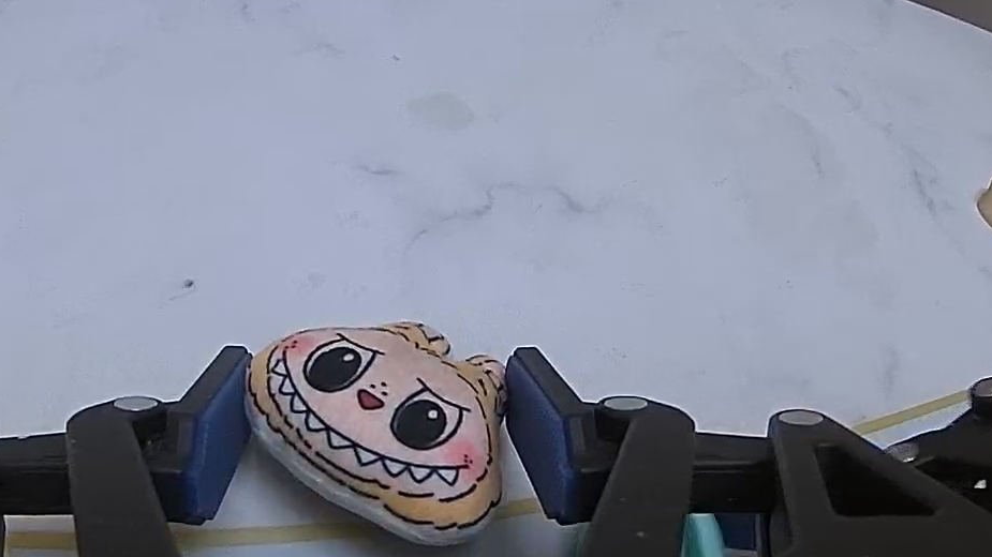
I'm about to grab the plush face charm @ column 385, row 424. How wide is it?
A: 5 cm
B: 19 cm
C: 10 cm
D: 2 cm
A
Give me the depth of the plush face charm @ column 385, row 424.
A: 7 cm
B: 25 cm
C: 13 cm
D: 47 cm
C
